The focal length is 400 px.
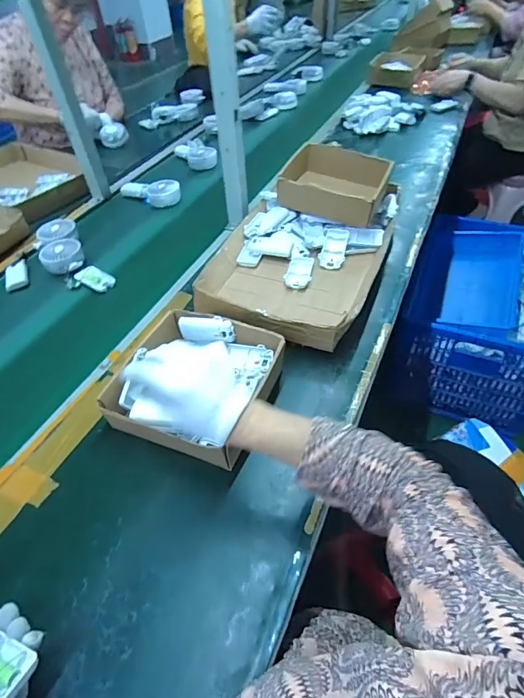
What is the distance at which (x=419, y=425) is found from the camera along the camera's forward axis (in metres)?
1.370

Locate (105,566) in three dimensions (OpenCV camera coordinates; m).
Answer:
(-0.185, 0.257, 0.477)

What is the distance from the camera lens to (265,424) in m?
0.406

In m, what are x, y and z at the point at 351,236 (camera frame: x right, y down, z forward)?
(0.189, -0.236, 0.852)

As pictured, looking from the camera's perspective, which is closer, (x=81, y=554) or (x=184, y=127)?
(x=81, y=554)

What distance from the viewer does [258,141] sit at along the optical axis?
4.446 feet

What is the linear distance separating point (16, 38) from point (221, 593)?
1666mm

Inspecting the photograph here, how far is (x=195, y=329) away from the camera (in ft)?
2.174

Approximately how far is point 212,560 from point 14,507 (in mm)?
274

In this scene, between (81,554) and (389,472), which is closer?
(389,472)

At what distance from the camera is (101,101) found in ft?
5.063

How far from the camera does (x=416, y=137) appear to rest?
4.401 feet

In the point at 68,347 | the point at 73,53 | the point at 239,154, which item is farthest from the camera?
the point at 73,53

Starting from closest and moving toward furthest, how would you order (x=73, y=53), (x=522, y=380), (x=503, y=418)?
1. (x=522, y=380)
2. (x=503, y=418)
3. (x=73, y=53)

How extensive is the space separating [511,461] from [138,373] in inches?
28.79

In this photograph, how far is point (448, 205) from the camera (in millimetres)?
1828

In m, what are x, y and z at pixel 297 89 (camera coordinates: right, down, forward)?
(0.138, -1.016, 1.581)

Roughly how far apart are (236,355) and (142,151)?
115.4 centimetres

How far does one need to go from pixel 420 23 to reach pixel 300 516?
220.7 centimetres

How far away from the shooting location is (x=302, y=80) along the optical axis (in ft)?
5.400

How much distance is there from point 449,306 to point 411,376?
0.360m

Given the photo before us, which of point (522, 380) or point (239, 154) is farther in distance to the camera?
point (522, 380)

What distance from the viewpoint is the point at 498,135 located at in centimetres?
146.9
